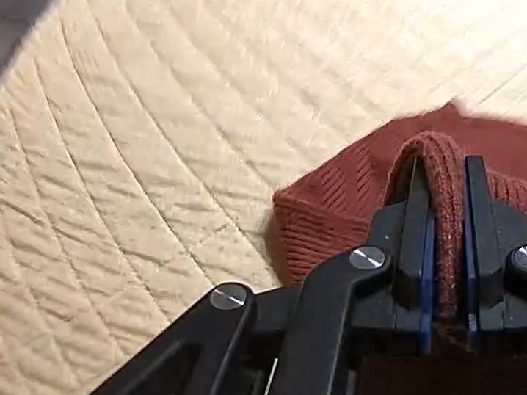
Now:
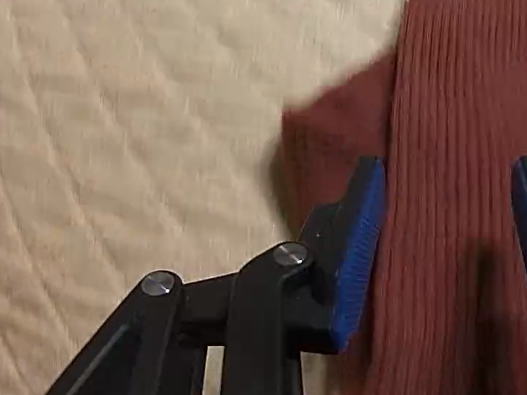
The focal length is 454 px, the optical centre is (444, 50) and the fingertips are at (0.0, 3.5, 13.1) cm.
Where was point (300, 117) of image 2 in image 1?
[286, 195]
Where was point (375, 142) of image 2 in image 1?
[342, 217]
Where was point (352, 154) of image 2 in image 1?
[324, 224]
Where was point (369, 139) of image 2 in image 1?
[336, 214]
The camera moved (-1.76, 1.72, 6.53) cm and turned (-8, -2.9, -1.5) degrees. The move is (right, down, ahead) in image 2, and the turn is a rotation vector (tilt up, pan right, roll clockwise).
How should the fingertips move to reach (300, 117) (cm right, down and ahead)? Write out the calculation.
Match in image 1: (286, 195)
Lens distortion: too large to triangulate
Depth by eye ≈ 15.2 cm
Right of the camera ≈ -5.0 cm
Down from the camera ≈ 2.3 cm
Offset = (right, down, depth) - fingertips = (-5.0, 2.3, 15.2) - (0.0, 3.5, 13.1) = (-5.0, -1.2, 2.1) cm
Between the fingers? no
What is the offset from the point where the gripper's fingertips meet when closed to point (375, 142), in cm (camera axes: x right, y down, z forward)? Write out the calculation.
Match in image 1: (342, 217)
Lens distortion: too large to triangulate
Depth by eye ≈ 15.5 cm
Right of the camera = (x - centre x) · depth / focal length = (375 - 444) · 15.5 / 454 = -2.4 cm
Down from the camera = (y - centre y) · depth / focal length = (142 - 50) · 15.5 / 454 = 3.1 cm
Offset = (right, down, depth) - fingertips = (-2.4, 3.1, 15.5) - (0.0, 3.5, 13.1) = (-2.4, -0.4, 2.4) cm
Between the fingers? no
